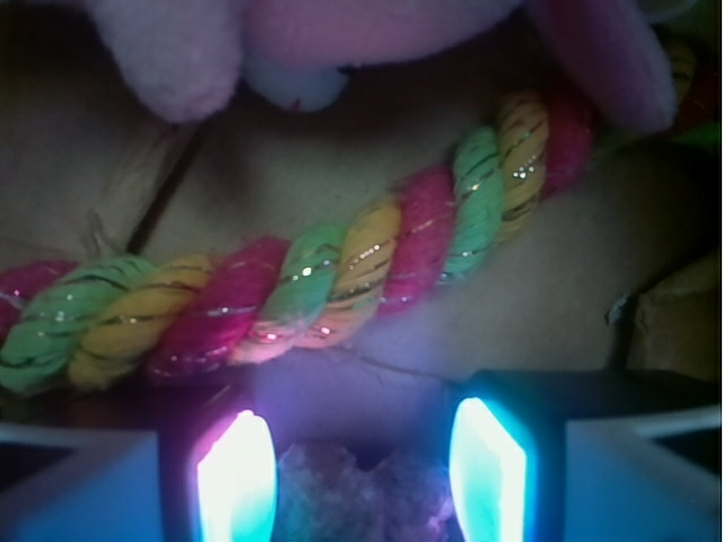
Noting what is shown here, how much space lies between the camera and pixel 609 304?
7.8 centimetres

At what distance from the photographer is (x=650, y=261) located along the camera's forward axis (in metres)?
0.078

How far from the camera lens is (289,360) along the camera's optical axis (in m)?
0.069

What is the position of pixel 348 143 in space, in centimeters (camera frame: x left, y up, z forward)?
(-0.1, 2.3, 6.6)

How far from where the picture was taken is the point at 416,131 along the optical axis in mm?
67

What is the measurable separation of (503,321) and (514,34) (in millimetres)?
55

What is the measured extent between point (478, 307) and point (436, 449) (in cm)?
3.0

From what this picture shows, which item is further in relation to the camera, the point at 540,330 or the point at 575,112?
the point at 540,330

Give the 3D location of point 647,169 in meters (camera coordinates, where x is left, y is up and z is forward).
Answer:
(-0.066, 0.023, 0.076)

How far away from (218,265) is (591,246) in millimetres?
74

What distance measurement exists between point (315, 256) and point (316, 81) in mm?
23

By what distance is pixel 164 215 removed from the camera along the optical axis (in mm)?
62

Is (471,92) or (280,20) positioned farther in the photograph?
(471,92)

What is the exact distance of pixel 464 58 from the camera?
0.067 meters

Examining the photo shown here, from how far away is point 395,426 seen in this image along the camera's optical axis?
0.242 feet

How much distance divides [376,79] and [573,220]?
1.91 inches

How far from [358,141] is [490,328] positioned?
4.5 centimetres

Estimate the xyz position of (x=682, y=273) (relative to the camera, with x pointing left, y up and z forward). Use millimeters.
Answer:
(-70, 0, 71)

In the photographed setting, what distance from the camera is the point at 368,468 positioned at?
7.3 cm

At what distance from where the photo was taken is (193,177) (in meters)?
0.062
